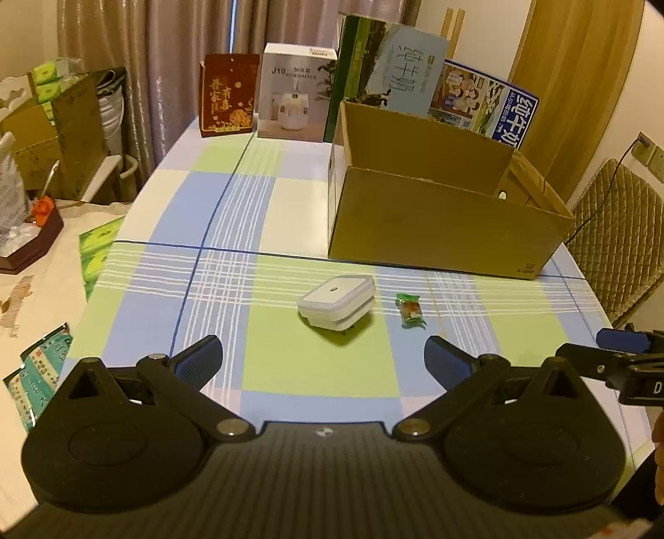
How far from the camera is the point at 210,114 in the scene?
525mm

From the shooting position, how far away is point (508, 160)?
48.7 cm

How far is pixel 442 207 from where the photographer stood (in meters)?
0.321

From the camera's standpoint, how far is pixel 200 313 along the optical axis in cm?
30.3

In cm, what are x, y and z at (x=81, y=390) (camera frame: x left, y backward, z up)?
(7.3, -6.6, -3.9)

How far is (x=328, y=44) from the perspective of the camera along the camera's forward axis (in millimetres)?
1162

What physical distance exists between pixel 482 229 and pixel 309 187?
0.890 feet

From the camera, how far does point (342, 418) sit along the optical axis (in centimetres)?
25.2

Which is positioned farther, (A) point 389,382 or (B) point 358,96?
(B) point 358,96

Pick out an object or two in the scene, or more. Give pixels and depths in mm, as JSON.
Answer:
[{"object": "white plug", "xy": [336, 303], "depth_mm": 273}, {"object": "small green candy", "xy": [410, 309], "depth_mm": 336}, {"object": "box", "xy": [436, 223], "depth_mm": 339}, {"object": "table", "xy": [137, 233], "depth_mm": 362}]

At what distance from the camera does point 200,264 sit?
0.348m

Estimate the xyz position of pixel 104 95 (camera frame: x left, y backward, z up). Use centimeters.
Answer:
(94.2, -93.2, 71.9)

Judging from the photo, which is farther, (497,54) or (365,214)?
(497,54)

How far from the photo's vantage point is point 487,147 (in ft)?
1.553

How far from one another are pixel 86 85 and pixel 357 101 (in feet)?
3.473

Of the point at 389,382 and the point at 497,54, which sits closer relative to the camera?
the point at 389,382

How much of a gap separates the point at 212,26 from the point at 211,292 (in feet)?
4.527

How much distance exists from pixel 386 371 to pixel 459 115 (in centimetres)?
59.0
